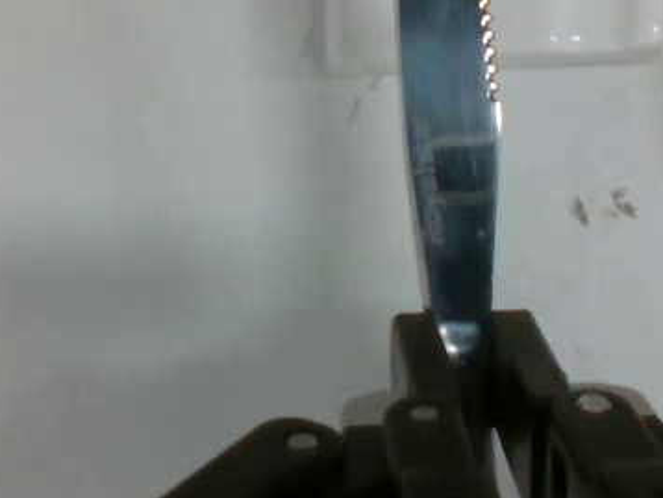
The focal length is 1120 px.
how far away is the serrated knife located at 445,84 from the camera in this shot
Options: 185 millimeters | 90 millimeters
185 millimeters
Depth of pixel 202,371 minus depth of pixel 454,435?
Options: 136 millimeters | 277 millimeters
136 millimeters
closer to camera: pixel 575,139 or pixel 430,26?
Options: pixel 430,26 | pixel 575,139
pixel 430,26
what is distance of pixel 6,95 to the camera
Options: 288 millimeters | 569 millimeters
288 millimeters
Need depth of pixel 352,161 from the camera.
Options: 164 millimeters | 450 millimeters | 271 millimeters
271 millimeters
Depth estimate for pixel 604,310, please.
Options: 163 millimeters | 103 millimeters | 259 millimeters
259 millimeters
